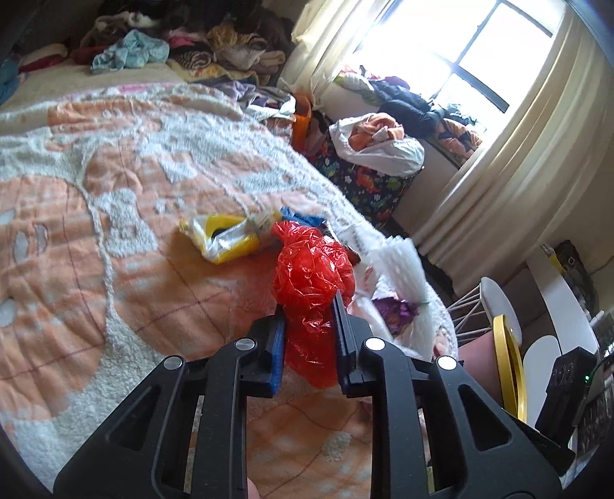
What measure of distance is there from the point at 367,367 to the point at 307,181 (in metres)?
0.334

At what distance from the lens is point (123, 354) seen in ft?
0.364

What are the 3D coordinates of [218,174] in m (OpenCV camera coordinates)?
(-0.118, -0.094, 0.293)

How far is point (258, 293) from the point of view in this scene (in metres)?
0.199

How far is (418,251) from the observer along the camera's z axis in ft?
4.525

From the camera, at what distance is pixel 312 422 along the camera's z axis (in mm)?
142

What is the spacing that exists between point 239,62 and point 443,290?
78.88 inches

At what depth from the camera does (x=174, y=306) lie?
0.493 feet

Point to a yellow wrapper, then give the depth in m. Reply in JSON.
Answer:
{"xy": [222, 238], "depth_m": 0.190}

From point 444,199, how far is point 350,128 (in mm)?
643

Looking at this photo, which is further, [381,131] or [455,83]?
[455,83]

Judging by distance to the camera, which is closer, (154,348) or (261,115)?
(154,348)

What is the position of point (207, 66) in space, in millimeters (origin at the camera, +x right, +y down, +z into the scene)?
(-601, -1078, 1033)

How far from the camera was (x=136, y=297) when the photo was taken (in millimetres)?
138

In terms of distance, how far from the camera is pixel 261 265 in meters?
0.222

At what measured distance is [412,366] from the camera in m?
0.065

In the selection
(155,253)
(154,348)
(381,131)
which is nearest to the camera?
(154,348)

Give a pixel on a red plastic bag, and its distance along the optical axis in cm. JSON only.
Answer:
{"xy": [313, 276], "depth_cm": 10.6}

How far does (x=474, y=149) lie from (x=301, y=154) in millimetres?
1150
